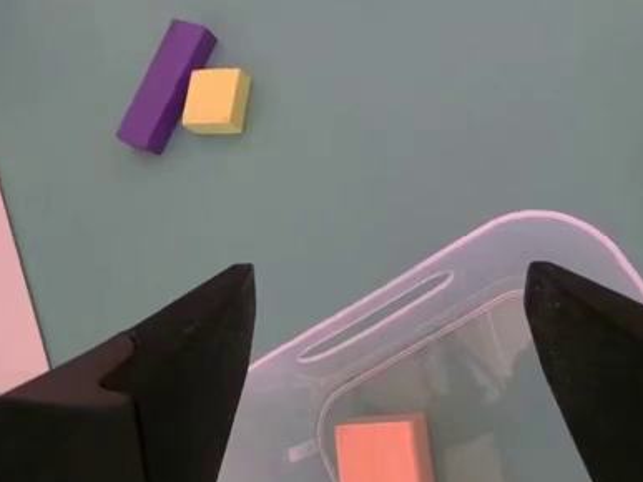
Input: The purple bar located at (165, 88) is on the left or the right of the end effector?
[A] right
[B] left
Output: B
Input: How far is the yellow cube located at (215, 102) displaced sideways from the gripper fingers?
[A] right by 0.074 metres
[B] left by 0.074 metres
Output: B
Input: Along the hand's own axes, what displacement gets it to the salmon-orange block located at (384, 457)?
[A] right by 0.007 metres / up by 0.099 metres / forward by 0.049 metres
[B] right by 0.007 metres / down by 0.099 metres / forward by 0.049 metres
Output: B
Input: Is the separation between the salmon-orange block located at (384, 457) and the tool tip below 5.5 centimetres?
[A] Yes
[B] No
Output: B
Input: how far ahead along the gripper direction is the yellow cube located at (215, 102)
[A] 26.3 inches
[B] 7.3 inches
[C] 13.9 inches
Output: B
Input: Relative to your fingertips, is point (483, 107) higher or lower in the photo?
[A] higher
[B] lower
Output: A
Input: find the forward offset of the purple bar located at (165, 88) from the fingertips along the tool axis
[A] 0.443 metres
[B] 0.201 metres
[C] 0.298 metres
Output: B
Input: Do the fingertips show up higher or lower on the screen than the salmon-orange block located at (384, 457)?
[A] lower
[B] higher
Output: B
